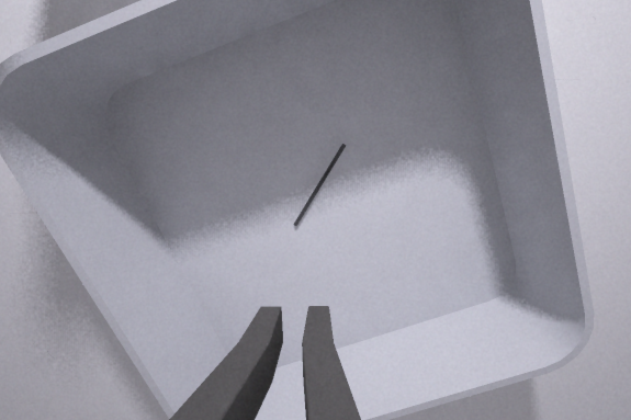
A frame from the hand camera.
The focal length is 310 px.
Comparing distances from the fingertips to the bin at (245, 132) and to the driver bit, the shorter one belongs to the driver bit.
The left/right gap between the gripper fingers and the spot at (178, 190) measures 11 centimeters left.
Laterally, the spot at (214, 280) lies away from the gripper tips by 9 centimeters left.
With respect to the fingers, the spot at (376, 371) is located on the right.
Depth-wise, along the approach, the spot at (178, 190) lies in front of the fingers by 14 centimeters.
